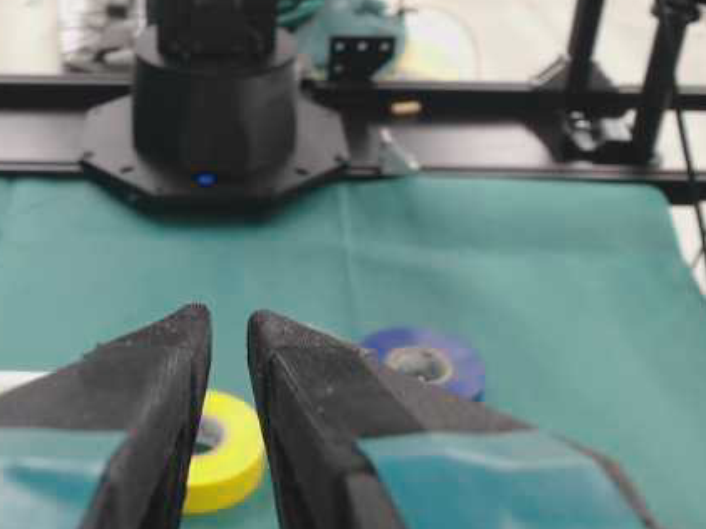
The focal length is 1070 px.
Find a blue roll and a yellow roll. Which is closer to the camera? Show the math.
Blue roll: at (439, 360), depth ≈ 59.9 cm
Yellow roll: at (226, 469), depth ≈ 52.2 cm
Depths: 52.2 < 59.9
Answer: yellow roll
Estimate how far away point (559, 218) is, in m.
0.776
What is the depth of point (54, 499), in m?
0.092
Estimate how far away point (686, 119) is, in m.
0.944
